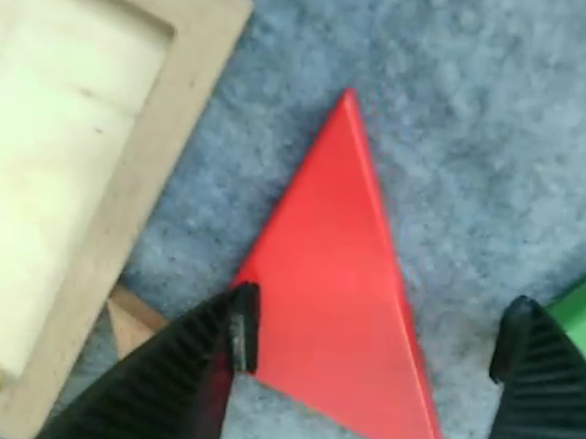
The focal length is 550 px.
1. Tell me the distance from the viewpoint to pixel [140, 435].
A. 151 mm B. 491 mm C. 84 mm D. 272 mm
C
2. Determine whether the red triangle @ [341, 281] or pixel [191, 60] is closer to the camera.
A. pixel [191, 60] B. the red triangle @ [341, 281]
A
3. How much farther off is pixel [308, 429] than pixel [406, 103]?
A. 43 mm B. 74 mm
A
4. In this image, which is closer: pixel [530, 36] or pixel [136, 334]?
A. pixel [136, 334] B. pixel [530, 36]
B
